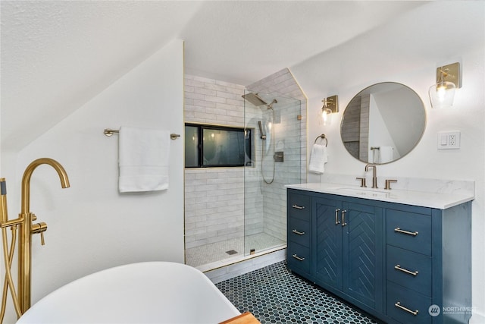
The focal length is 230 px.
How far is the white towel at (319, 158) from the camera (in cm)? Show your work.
Opposite edges: (321, 144), (316, 173)
True size ≈ 35.3 cm
Size in the image = √((321 - 316)² + (173 - 144)²) = 29 px
Depth = focal length · true size / size in the image = 230 · 35.3 / 29 = 280.0 cm
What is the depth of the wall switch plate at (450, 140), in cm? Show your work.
Opposite edges: (437, 140), (460, 140)
True size ≈ 17.9 cm
Size in the image = 460 - 437 = 23 px
Depth = focal length · true size / size in the image = 230 · 17.9 / 23 = 179.0 cm
